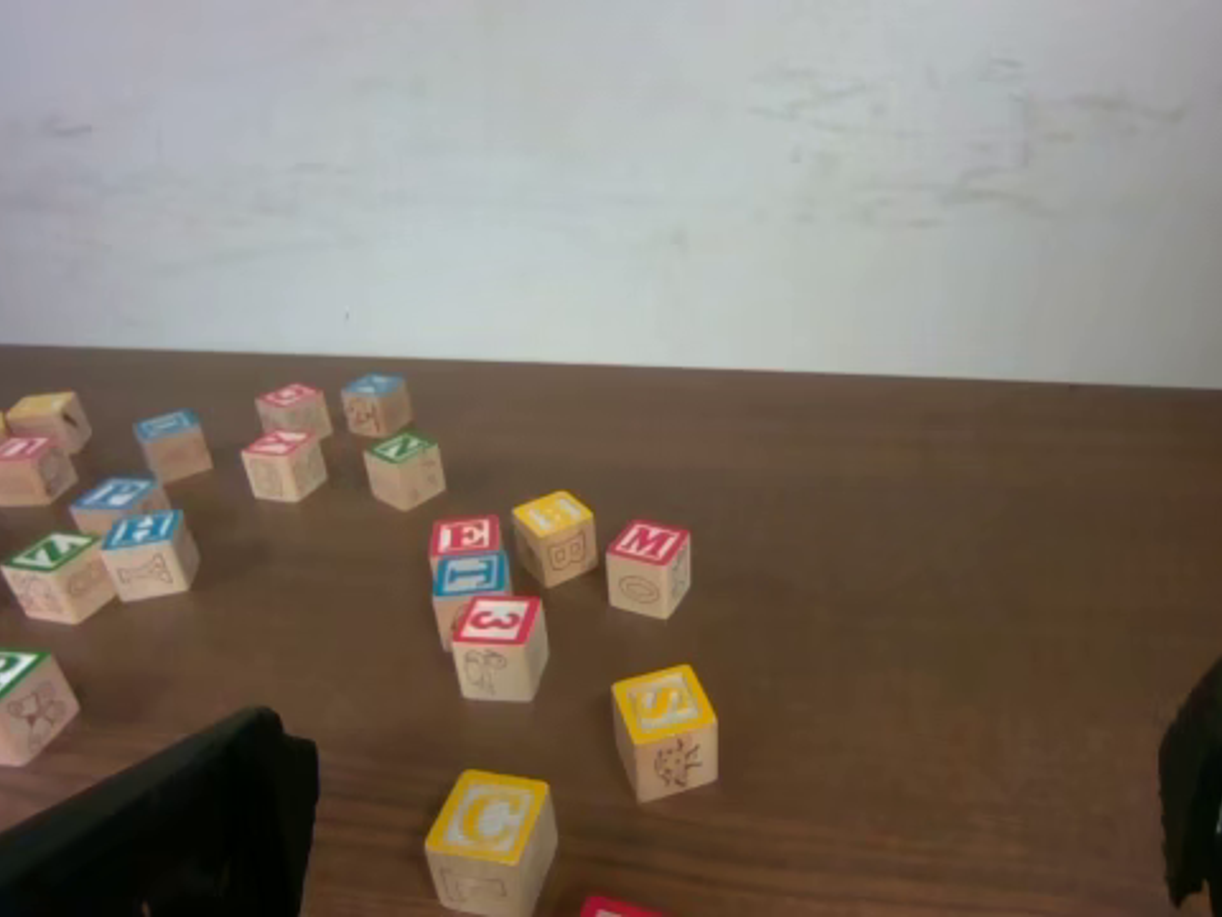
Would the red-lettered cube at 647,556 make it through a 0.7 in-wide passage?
nope
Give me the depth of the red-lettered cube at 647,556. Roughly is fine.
37 cm
